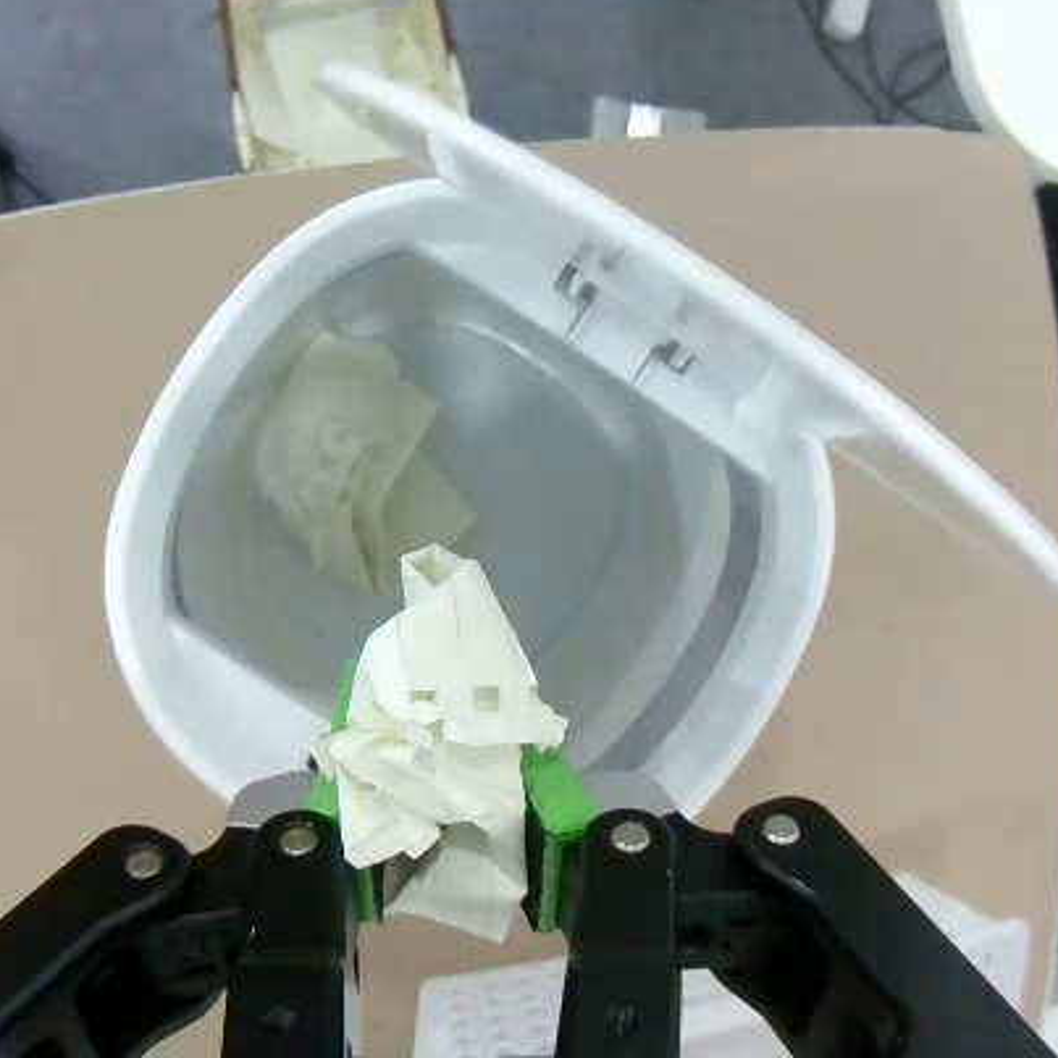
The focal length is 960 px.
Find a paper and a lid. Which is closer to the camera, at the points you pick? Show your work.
Paper: pixel (337, 465), depth ≈ 30.1 cm
Lid: pixel (699, 342), depth ≈ 17.5 cm
Comparison: 17.5 < 30.1
Closer: lid
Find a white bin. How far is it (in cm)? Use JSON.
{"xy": [628, 355], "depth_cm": 18.6}
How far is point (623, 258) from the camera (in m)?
0.166
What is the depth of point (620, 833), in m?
0.097
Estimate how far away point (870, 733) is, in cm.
32.2
